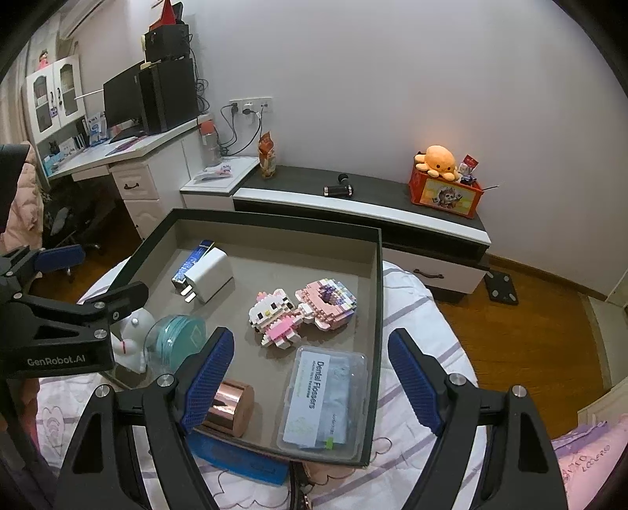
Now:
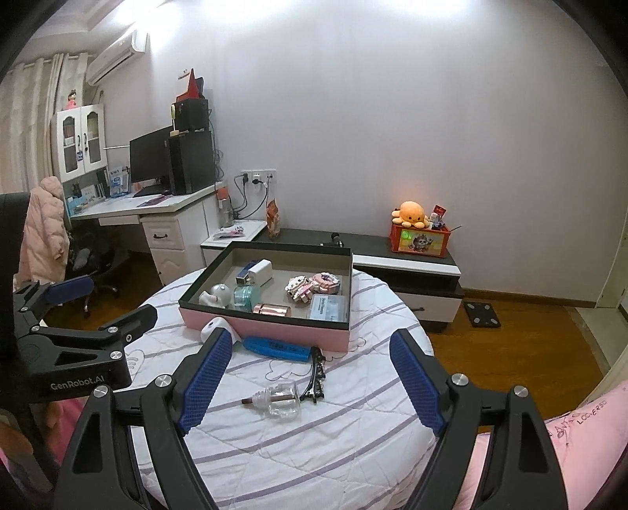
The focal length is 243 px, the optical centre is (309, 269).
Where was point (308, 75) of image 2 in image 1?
out of view
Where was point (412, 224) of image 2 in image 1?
[440, 174]
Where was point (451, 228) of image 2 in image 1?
[484, 187]
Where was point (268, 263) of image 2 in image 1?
[222, 256]
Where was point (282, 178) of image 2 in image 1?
[279, 107]
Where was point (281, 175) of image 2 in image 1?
[278, 104]
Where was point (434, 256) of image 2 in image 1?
[461, 215]
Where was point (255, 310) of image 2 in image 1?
hidden
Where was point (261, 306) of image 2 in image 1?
hidden
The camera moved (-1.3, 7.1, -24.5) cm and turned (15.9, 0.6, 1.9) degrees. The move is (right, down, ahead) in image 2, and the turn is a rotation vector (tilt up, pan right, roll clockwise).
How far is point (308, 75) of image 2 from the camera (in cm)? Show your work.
Match in image 1: out of view, so can't triangulate
Estimated depth ~ 106.3 cm
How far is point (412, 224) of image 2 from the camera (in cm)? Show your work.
Match in image 1: (440, 174)
Lens distortion: too large to triangulate
Estimated depth ~ 119.0 cm
